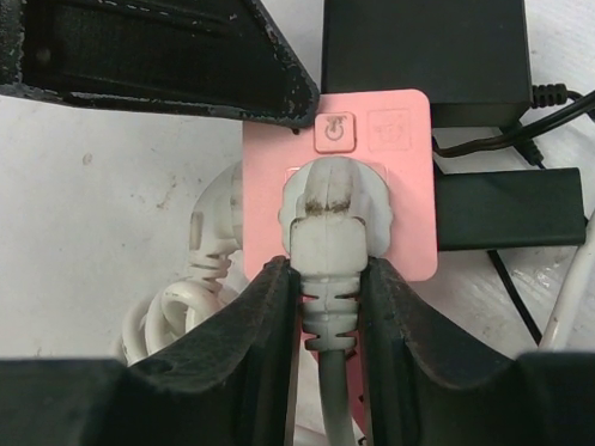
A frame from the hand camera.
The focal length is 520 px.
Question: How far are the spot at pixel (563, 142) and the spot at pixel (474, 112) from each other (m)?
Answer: I get 0.059 meters.

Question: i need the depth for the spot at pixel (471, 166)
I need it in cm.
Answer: It's 21.8 centimeters away.

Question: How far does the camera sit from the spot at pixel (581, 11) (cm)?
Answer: The depth is 21.1 centimeters.

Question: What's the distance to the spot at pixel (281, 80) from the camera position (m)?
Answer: Somewhere near 0.148 meters.

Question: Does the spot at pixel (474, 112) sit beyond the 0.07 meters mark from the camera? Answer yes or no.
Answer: Yes.

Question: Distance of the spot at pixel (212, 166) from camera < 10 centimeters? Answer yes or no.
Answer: No.

